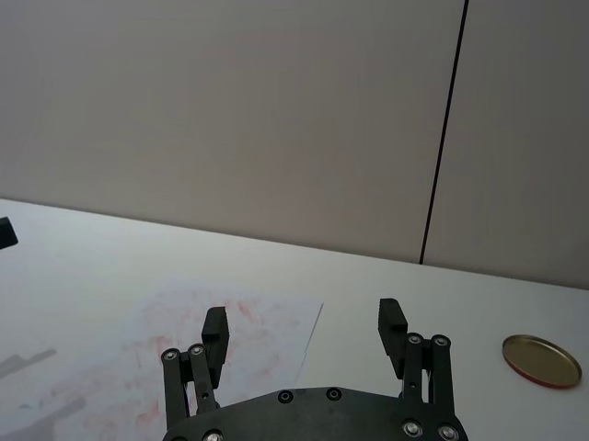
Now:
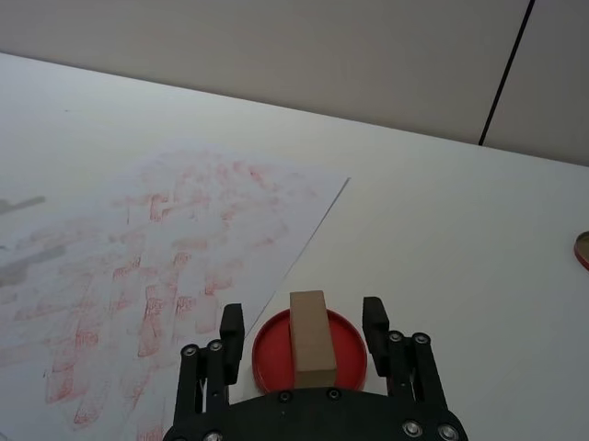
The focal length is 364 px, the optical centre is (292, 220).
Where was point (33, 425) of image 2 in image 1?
out of view
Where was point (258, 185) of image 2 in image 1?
[247, 318]
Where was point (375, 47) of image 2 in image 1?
[330, 194]
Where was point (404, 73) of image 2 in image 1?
[354, 212]
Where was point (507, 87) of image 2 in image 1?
[433, 221]
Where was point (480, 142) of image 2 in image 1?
[421, 261]
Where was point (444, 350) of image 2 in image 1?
out of view
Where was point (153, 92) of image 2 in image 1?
[139, 231]
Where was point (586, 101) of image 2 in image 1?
[489, 230]
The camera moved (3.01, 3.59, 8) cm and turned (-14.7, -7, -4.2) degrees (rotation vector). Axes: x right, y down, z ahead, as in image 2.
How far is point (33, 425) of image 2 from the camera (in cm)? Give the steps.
In image 1: out of view, so can't triangulate
Depth ≈ 17.8 cm
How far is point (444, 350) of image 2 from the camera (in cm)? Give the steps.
In image 1: out of view, so can't triangulate
Depth ≈ 21.9 cm
